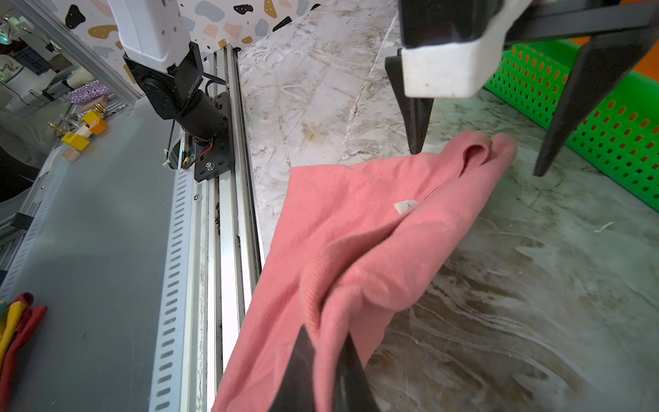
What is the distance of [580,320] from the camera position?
6.75 inches

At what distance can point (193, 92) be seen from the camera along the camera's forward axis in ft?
1.156

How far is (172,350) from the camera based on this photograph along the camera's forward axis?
0.850 feet

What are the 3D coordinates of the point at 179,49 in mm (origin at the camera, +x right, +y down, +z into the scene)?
(-182, -182, 288)

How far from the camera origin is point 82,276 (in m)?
0.365

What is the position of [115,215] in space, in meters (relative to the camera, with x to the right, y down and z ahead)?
(-0.376, 0.018, 0.412)

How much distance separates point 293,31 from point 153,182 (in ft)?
1.375

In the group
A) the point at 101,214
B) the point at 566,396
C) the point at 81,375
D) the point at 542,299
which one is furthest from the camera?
the point at 101,214

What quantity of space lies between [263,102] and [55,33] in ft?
1.592

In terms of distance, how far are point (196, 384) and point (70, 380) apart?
192 mm

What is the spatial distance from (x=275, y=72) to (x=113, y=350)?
1.579 feet

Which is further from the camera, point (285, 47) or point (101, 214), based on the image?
point (285, 47)

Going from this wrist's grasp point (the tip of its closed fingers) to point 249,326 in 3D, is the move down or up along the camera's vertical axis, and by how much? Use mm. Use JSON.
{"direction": "down", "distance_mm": 53}

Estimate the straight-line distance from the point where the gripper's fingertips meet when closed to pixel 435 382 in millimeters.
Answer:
145

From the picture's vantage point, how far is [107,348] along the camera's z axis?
0.943ft

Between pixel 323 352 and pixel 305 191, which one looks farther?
pixel 305 191

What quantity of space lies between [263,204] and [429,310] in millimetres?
229

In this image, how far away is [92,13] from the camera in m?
0.487

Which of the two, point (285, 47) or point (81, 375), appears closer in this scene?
point (81, 375)

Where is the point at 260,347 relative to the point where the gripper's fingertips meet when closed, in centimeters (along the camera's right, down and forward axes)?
(-5.7, 6.6, 10.7)

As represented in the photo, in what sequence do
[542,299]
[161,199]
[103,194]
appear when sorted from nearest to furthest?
1. [542,299]
2. [161,199]
3. [103,194]

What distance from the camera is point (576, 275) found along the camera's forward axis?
0.602 feet

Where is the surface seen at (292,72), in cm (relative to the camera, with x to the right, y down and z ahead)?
(-6.2, -23.8, 44.4)

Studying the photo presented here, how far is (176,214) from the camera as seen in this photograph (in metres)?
0.359

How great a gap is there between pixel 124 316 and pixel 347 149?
36.0 centimetres

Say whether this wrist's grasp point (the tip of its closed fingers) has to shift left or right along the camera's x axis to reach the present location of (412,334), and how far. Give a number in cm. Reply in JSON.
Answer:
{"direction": "right", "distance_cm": 7.5}

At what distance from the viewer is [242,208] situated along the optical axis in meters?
0.326
